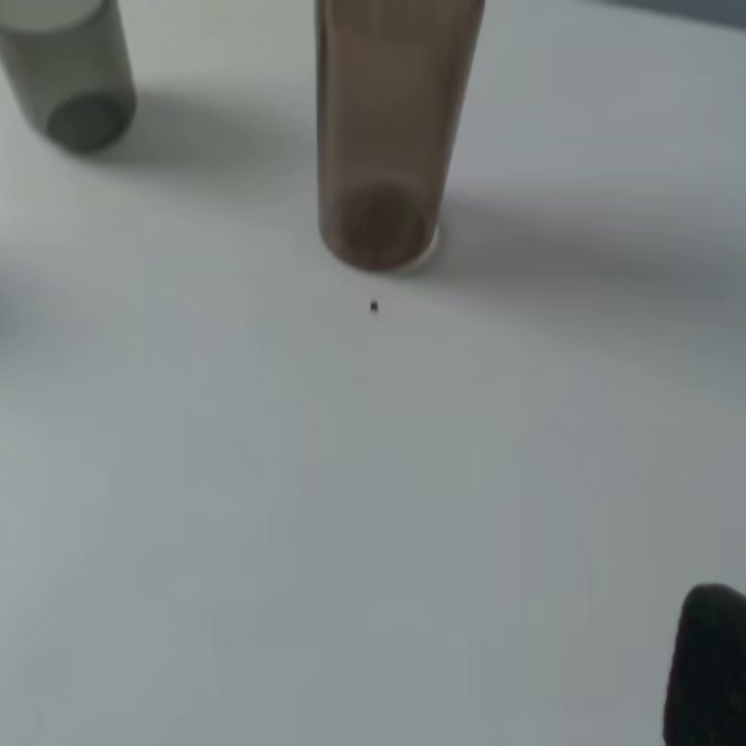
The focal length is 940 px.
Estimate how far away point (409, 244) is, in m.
0.47
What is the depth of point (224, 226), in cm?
50.4
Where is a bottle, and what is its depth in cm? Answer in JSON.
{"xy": [395, 58], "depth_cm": 35.6}
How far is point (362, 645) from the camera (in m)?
0.41
